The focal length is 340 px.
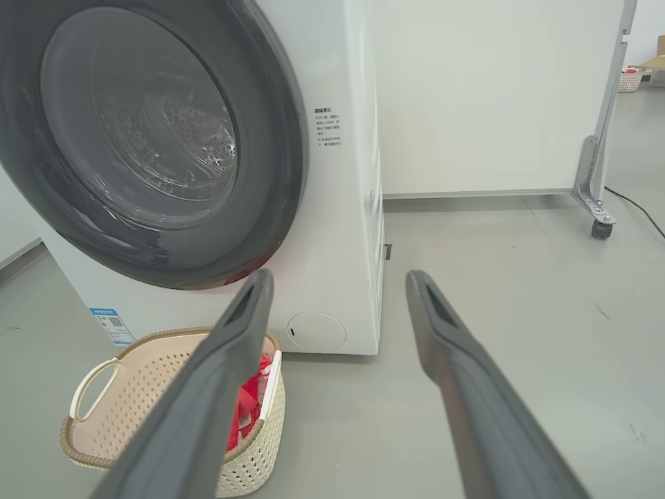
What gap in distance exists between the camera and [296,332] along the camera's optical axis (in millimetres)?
626

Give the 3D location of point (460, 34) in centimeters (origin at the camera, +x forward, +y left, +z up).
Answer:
(88.7, -32.1, 54.0)

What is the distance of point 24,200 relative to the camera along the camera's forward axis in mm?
559

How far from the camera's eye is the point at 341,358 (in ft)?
2.21

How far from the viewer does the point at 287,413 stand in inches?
22.85

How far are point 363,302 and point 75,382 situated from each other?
65.6 cm

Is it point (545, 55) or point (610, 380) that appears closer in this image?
point (610, 380)

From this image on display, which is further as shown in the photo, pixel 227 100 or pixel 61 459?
pixel 61 459

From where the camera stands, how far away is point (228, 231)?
1.603 feet

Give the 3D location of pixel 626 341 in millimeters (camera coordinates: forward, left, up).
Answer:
(612, -549, -170)

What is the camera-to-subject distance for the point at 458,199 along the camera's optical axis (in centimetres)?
123.2

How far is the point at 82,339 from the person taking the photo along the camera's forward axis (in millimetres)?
812

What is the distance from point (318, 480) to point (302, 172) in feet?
1.44

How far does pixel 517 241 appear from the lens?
0.95m

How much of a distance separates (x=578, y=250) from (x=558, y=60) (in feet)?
1.58

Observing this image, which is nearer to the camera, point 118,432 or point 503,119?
point 118,432

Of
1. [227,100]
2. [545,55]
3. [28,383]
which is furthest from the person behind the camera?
[545,55]

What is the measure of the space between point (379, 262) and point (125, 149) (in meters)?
0.49

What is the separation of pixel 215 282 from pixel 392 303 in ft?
1.41

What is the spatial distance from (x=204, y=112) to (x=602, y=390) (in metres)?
0.75

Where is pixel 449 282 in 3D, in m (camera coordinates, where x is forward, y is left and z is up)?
(0.836, -0.287, -0.082)

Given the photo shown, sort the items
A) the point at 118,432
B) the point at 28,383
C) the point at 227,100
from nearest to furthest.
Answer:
the point at 227,100
the point at 118,432
the point at 28,383

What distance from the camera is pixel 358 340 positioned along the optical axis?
617 mm
